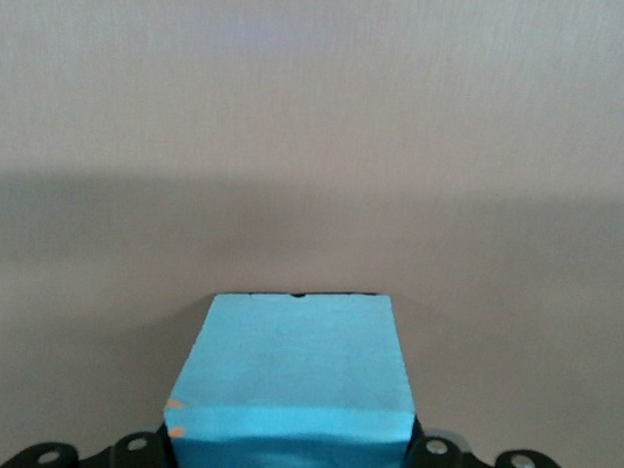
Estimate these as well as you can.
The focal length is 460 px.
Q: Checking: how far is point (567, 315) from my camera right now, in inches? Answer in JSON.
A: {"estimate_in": 6.5}
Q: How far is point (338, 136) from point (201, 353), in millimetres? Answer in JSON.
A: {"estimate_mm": 79}
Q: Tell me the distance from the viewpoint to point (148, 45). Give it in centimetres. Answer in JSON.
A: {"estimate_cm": 14.0}
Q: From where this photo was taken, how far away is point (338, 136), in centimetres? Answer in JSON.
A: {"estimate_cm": 14.7}
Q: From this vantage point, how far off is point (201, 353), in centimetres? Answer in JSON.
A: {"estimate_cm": 12.7}
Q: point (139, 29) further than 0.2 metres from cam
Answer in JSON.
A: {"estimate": false}
